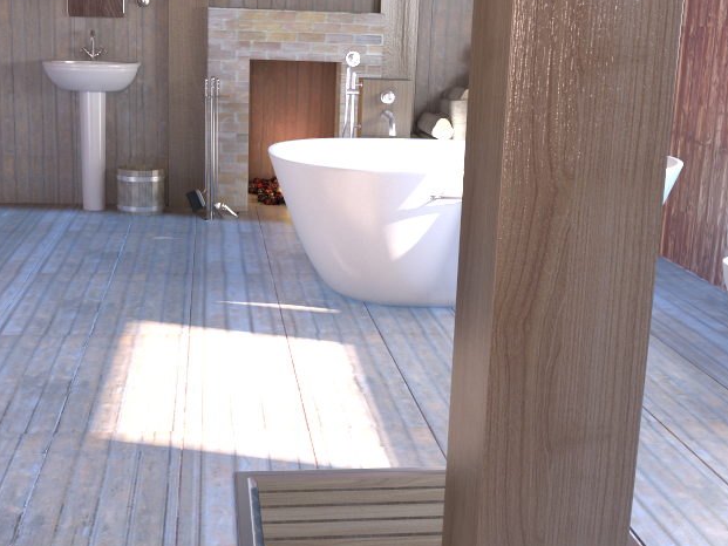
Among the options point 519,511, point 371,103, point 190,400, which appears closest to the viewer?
point 519,511

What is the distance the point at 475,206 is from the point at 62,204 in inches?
218

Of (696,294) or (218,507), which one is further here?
(696,294)

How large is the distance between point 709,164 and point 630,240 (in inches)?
161

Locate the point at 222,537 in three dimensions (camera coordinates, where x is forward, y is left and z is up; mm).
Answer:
(2602, 353, -657)

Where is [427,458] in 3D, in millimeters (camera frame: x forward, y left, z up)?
(3112, -188, -552)

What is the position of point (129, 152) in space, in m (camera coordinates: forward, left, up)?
(6.82, 1.55, 0.79)

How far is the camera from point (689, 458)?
3.19 meters

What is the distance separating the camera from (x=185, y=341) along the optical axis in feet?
13.5

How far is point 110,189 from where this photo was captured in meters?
6.86

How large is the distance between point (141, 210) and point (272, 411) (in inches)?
133

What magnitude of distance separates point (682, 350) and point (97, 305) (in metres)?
2.48

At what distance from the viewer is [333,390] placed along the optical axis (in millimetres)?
3635

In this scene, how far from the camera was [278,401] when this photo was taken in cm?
352

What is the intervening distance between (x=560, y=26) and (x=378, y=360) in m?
2.57

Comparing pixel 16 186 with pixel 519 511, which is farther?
pixel 16 186

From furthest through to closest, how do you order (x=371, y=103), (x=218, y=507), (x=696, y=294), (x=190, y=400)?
(x=371, y=103) > (x=696, y=294) > (x=190, y=400) > (x=218, y=507)

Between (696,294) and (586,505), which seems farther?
(696,294)

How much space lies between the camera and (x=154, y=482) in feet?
9.47

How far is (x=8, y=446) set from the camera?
3.07m

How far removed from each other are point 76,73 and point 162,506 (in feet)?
13.5

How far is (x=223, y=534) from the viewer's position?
2.62 metres

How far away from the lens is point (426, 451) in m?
3.16
